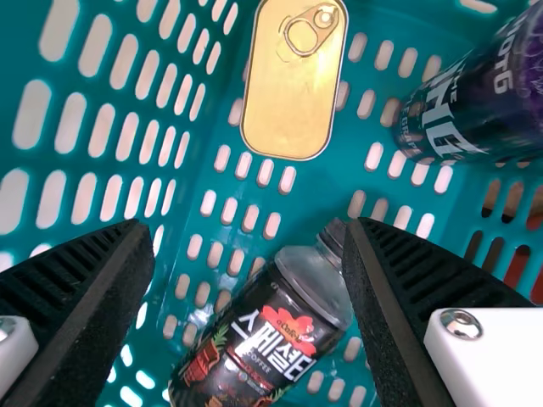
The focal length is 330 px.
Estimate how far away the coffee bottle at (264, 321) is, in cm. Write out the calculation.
Actual size ≈ 6.2 cm
Opposite edges: (237, 296), (311, 366)
Size in the image = √((311 - 237)² + (366 - 296)²) = 102 px
Distance from the camera = focal length × actual size / size in the image = 330 × 6.2 / 102 = 20.1 cm
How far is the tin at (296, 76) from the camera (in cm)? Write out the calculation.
Actual size ≈ 5.6 cm
Opposite edges: (247, 69), (338, 83)
Size in the image = √((338 - 247)² + (83 - 69)²) = 92 px
Distance from the camera = focal length × actual size / size in the image = 330 × 5.6 / 92 = 20.1 cm
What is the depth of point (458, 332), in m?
0.063
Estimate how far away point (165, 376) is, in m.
0.258
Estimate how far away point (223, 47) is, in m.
0.230
